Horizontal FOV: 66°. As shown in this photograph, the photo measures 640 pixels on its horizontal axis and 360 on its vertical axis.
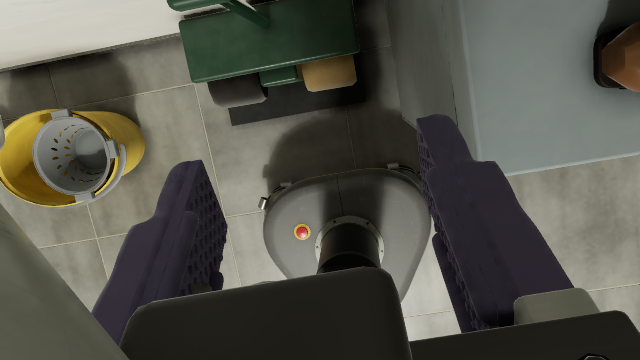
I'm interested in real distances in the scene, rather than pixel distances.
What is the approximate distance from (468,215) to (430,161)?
1.15 inches

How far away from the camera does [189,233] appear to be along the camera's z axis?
0.125 metres

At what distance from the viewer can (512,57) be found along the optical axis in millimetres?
578

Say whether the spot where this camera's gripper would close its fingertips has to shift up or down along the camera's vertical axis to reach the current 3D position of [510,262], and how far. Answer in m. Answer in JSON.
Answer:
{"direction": "down", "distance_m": 0.017}

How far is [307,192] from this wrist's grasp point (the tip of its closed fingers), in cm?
123.2

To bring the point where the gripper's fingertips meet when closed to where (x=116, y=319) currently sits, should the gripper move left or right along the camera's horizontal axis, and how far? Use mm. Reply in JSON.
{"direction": "left", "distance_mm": 40}

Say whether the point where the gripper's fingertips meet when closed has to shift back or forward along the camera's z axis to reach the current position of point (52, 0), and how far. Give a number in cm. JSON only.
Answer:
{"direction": "forward", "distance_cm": 14.3}

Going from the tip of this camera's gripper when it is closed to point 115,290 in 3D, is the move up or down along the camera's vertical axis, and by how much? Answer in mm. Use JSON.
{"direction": "down", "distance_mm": 26}

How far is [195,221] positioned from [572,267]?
5.837 feet

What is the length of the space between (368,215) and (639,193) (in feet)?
2.996

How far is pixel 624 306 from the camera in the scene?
5.476ft

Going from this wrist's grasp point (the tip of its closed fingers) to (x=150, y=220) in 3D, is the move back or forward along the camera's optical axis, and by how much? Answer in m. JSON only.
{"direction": "back", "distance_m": 0.029}

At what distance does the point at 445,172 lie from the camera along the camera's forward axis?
12.2 centimetres

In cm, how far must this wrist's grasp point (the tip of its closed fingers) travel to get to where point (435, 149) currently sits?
4.2

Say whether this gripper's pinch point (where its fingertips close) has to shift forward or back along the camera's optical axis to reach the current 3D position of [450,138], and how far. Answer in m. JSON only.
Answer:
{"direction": "back", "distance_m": 0.025}

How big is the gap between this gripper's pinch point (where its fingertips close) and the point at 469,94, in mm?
481

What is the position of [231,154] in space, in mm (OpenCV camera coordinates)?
(-294, -85, 1645)

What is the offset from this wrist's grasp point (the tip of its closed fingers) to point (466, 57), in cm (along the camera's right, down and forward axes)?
(17.4, -14.3, 42.4)

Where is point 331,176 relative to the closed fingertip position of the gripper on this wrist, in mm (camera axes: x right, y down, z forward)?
(34, -9, 1254)

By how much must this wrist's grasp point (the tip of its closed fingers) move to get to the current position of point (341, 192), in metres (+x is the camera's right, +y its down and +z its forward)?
(0.061, 0.036, 1.224)
